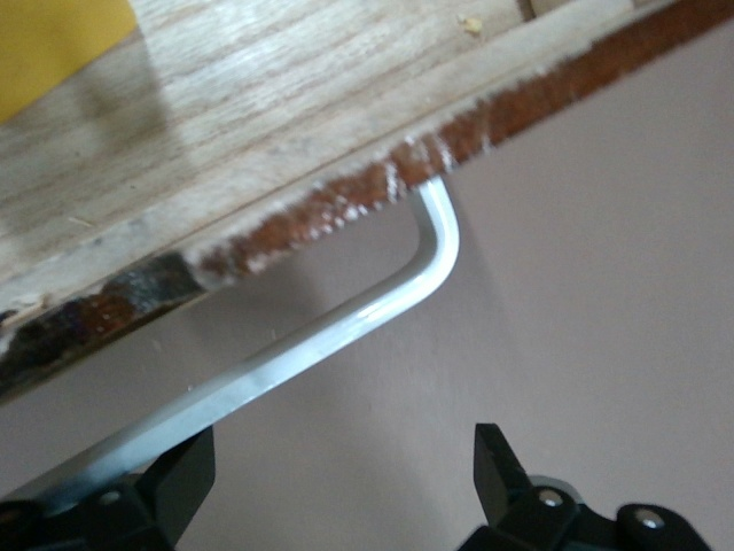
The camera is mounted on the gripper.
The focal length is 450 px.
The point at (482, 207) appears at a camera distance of 28.0 centimeters.
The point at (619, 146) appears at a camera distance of 30.0 centimeters.
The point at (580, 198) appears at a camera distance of 29.6 centimeters.
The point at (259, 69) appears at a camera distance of 18.6 centimeters.
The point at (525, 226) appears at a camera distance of 28.9 centimeters.
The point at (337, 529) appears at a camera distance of 27.5 centimeters.
